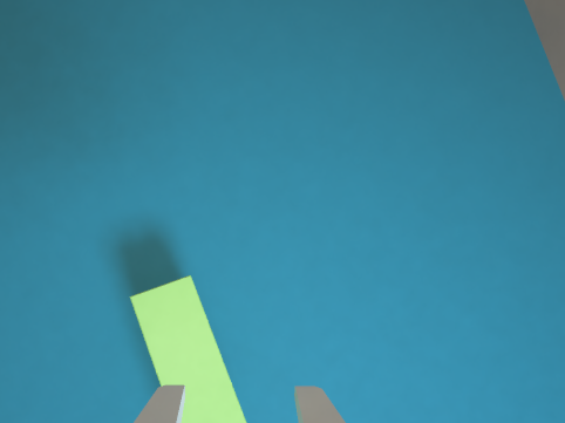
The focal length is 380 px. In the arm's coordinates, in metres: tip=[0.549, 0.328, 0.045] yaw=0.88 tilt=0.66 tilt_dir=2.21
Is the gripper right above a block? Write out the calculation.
Block: at (202, 374)
Going straight down, the gripper lands at: (205, 371)
Offset right in the image: about -0.002 m
Offset up in the image: about -0.001 m
Image right, in the arm's axes = (cos(yaw), sin(yaw)) = (cos(0.88), sin(0.88)) = (0.637, 0.771)
Image up, in the arm's axes = (-sin(yaw), cos(yaw)) = (-0.771, 0.637)
Move = offset right * image right + offset up * image up = -0.002 * (0.637, 0.771) + (-0.001) * (-0.771, 0.637) = (-0.001, -0.002) m
Target = tip + move = (0.549, 0.328) + (-0.001, -0.002) = (0.548, 0.326) m
Distance to move = sqrt((-0.001)^2 + (-0.002)^2) = 0.002 m
Lined up (within 0.02 m)? 0.002 < 0.02, so yes
